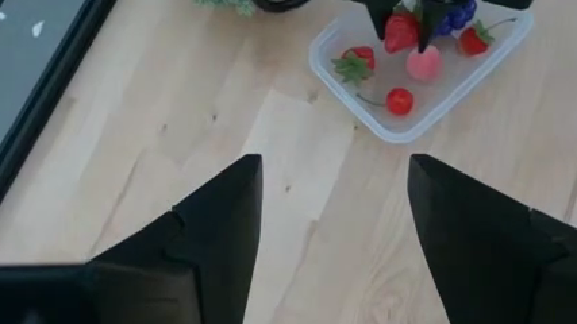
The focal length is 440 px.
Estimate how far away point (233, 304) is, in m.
0.077
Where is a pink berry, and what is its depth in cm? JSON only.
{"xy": [423, 62], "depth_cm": 39.2}
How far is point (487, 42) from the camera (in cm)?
39.9
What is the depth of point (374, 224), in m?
0.383
